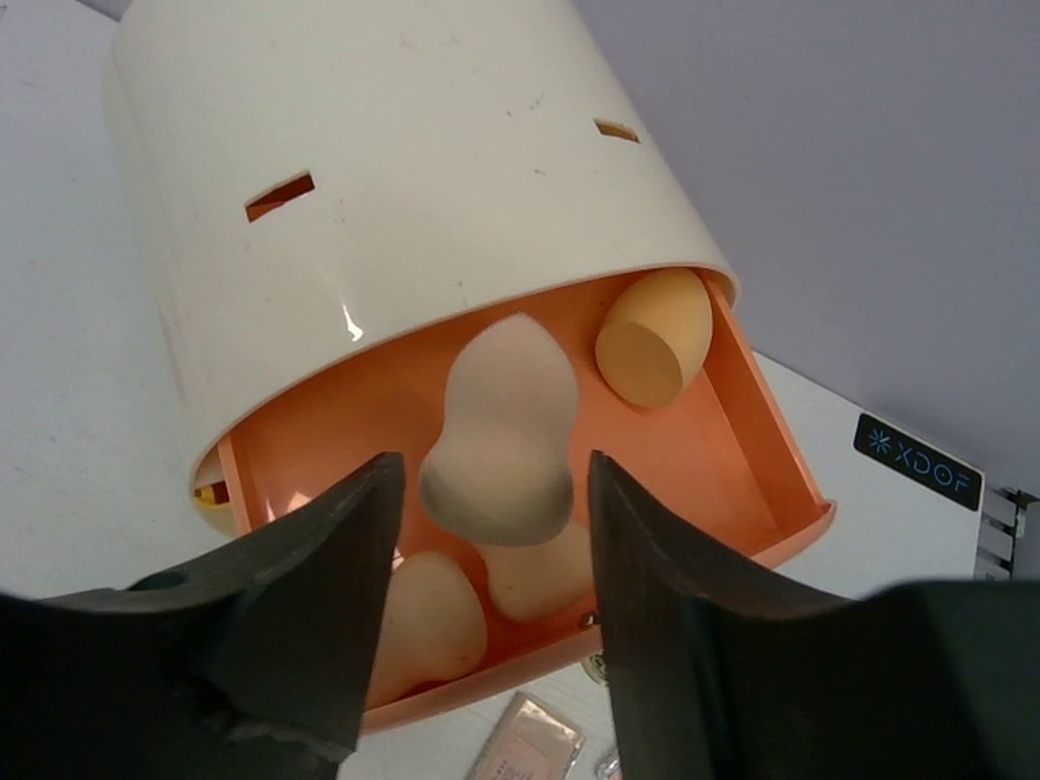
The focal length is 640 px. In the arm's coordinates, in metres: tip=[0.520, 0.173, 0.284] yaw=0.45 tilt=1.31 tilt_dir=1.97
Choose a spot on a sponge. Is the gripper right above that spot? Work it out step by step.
Sponge: pixel (501, 428)
Going straight down, the gripper lands at: (493, 470)
Gap right in the picture ≈ 0.000 m
Gap up in the picture ≈ 0.010 m
Picture right, in the arm's axes = (cos(yaw), sin(yaw)) = (cos(0.45), sin(0.45)) = (0.900, 0.435)
Picture up, in the arm's axes = (-sin(yaw), cos(yaw)) = (-0.435, 0.900)
Move = gap right × picture right + gap up × picture up = 0.000 × (0.900, 0.435) + 0.010 × (-0.435, 0.900) = (-0.004, 0.009) m
New position = tip + move = (0.520, 0.173) + (-0.004, 0.009) = (0.516, 0.182) m
Distance to move = √((-0.004)² + 0.009²) = 0.010 m
Lined up (within 0.02 m)? 0.010 < 0.02, so yes
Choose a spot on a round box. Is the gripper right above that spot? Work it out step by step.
Round box: pixel (407, 161)
Going straight down, the gripper lands at: (493, 470)
Gap right in the picture ≈ -0.028 m
Gap up in the picture ≈ 0.092 m
Picture right, in the arm's axes = (cos(yaw), sin(yaw)) = (cos(0.45), sin(0.45)) = (0.900, 0.435)
Picture up, in the arm's axes = (-sin(yaw), cos(yaw)) = (-0.435, 0.900)
Move = gap right × picture right + gap up × picture up = -0.028 × (0.900, 0.435) + 0.092 × (-0.435, 0.900) = (-0.065, 0.071) m
New position = tip + move = (0.520, 0.173) + (-0.065, 0.071) = (0.455, 0.244) m
Distance to move = √((-0.065)² + 0.071²) = 0.096 m
Lined up (within 0.02 m)? 0.096 ≥ 0.02, so no
